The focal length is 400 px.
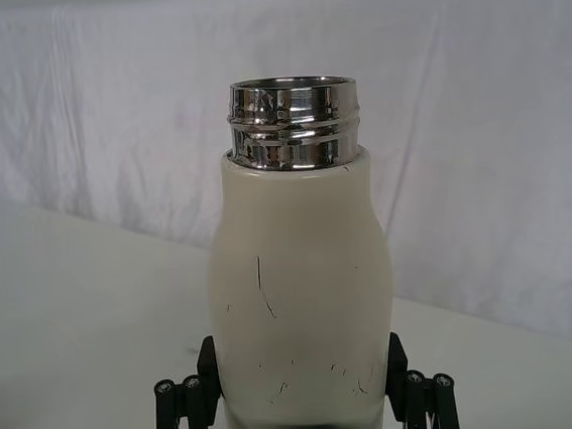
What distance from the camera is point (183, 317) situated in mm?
389

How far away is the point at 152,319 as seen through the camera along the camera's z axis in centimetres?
38.6

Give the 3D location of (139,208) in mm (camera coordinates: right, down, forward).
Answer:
(-237, -9, 644)

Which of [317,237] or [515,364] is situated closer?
[317,237]

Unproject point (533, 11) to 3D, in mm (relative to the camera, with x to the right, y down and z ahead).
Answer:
(216, -178, 346)

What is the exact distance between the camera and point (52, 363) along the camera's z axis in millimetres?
331

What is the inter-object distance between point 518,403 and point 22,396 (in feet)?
1.24

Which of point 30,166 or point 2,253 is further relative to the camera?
point 30,166

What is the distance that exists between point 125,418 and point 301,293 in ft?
0.76

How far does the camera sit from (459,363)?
336mm

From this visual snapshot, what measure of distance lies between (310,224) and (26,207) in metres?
0.69

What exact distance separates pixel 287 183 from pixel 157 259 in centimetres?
42.0

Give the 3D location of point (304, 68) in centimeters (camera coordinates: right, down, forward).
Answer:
(2.0, -16.5, 45.0)

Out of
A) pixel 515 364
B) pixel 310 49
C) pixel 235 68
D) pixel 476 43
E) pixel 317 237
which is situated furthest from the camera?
pixel 235 68

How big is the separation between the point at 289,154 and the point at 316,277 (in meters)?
0.04

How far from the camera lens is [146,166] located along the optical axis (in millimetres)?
607

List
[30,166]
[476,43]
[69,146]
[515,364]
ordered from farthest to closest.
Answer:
[30,166] > [69,146] > [476,43] > [515,364]

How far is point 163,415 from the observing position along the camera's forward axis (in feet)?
0.46

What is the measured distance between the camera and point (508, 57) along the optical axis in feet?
1.19

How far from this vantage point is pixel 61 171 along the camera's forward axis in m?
0.69

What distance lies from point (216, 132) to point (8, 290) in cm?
30.4

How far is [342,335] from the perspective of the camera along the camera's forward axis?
0.432 feet

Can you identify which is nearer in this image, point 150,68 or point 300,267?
point 300,267
